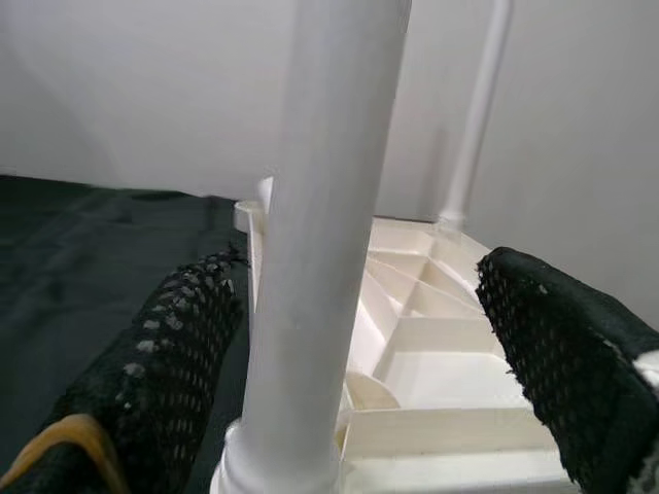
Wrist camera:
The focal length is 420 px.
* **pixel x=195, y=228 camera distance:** 578 mm
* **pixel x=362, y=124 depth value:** 129 mm
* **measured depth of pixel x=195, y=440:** 71 mm
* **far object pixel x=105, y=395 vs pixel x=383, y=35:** pixel x=383, y=35
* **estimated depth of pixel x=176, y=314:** 71 mm
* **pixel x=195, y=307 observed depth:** 77 mm
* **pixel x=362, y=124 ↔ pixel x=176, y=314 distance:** 84 mm
